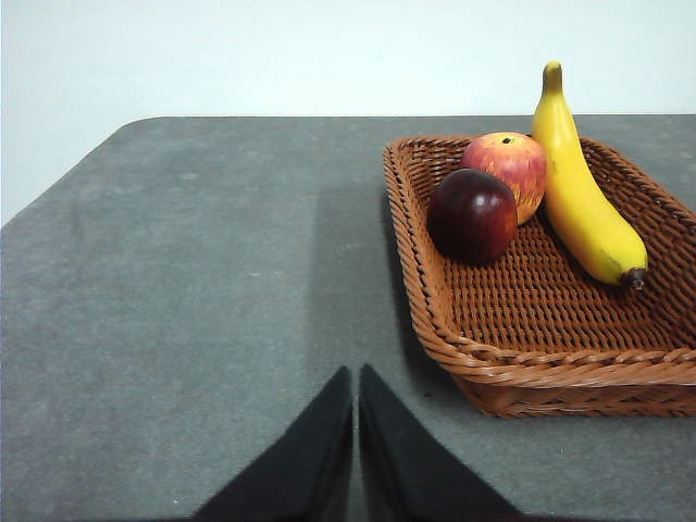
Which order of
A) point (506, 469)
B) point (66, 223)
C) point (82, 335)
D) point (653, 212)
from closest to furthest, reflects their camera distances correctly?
point (506, 469) → point (82, 335) → point (653, 212) → point (66, 223)

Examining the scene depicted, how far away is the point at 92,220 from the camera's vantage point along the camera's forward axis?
433mm

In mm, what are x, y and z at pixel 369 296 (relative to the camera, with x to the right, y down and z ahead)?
(9, 24, 345)

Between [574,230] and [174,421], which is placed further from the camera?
[574,230]

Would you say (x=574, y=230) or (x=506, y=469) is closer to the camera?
(x=506, y=469)

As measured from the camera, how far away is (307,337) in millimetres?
308

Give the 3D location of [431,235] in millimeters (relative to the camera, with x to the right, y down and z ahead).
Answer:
(55, -19, 362)

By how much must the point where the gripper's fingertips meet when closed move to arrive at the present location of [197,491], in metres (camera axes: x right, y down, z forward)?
(-0.072, 0.073, 0.099)

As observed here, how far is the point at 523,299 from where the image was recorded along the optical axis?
0.327 metres

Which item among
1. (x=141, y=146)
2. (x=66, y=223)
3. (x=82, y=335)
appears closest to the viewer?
(x=82, y=335)

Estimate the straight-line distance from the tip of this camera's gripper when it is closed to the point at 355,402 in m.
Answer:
0.146

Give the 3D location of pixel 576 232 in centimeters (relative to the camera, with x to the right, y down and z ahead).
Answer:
(15.6, -2.1, 35.0)

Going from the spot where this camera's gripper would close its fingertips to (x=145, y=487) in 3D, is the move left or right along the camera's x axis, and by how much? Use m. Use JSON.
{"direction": "left", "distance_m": 0.096}

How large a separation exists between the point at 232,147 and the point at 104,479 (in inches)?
17.39

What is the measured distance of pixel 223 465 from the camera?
233mm

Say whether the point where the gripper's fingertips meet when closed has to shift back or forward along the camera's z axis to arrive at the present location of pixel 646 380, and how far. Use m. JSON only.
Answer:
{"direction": "forward", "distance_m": 0.082}

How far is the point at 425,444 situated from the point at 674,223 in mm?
314

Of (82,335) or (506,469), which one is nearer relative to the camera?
(506,469)

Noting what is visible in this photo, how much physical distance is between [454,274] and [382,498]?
0.269 meters

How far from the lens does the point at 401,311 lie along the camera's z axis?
1.084ft

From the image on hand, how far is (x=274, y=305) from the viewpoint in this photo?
335mm

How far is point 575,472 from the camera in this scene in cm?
23.2

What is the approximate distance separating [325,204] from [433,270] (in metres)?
0.177

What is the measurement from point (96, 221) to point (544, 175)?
375 mm

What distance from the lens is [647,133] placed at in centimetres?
64.8

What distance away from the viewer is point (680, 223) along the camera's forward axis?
0.320 m

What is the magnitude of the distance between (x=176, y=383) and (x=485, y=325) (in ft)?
0.604
